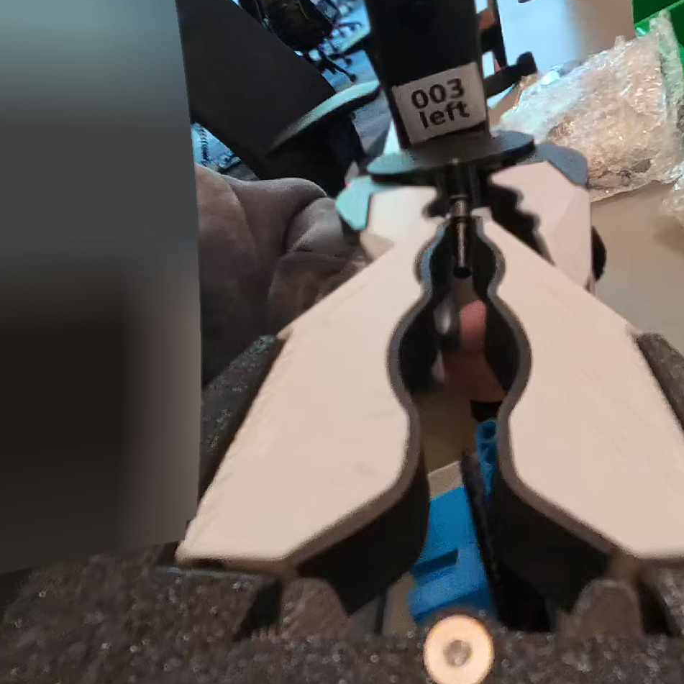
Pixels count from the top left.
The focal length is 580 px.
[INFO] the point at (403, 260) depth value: 113 mm.
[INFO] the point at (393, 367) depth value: 90 mm.
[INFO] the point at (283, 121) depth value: 1235 mm.
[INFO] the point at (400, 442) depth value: 78 mm.
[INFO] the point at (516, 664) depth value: 52 mm.
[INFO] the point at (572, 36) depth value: 629 mm.
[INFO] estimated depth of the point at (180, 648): 63 mm.
